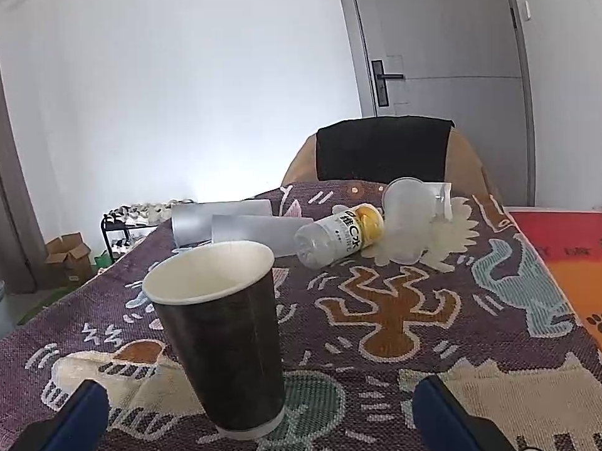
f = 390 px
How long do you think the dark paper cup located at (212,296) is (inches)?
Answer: about 6 inches
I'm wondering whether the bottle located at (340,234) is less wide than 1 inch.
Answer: no
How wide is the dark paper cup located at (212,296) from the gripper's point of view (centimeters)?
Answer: about 7 centimeters
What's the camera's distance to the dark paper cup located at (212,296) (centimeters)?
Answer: about 21 centimeters
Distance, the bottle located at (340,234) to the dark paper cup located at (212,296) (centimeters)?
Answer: about 33 centimeters
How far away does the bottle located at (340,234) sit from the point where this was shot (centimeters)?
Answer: about 51 centimeters
